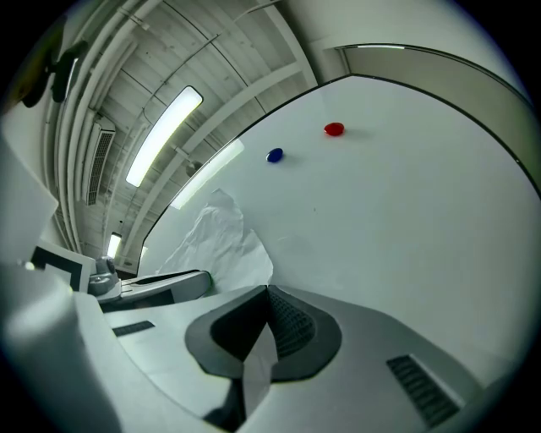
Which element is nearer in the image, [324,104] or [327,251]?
[327,251]

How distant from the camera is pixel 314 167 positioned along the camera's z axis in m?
0.16

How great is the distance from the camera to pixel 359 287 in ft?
0.27

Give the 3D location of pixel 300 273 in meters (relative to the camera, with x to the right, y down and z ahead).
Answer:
(0.029, 0.052, 0.111)

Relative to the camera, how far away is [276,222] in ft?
0.49

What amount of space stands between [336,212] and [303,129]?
0.18m

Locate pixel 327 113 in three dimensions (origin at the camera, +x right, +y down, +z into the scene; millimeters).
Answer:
(113, -203, 196)

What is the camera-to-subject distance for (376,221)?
95 mm

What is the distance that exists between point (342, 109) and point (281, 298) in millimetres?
313

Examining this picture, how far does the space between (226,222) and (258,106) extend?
1567 mm

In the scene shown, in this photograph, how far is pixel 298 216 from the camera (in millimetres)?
138

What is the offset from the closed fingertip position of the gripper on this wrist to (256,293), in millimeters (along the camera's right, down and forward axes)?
(-3, 6, -15)

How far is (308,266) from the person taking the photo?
0.11m

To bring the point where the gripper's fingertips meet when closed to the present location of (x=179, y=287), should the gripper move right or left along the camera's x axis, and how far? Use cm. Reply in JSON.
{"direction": "left", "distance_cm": 8.2}

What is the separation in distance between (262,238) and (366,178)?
13.5 cm

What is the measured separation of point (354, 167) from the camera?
0.13 metres

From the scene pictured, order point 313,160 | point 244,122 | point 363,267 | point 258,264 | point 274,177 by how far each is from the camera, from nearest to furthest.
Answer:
point 363,267 → point 258,264 → point 313,160 → point 274,177 → point 244,122

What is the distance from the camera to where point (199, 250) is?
0.665 ft

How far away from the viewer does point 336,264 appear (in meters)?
0.10

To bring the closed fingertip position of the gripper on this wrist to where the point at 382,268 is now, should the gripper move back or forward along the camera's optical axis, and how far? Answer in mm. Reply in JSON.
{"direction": "back", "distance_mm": 28}

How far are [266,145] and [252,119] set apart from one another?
142.0 centimetres

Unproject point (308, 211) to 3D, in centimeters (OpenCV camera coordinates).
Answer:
(4.2, -0.6, 13.4)

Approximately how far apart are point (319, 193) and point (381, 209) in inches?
2.58

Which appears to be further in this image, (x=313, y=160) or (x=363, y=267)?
(x=313, y=160)

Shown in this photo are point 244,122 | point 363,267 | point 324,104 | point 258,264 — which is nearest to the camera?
point 363,267

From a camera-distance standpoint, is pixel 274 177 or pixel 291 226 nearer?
pixel 291 226

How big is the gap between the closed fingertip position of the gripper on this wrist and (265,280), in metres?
0.02
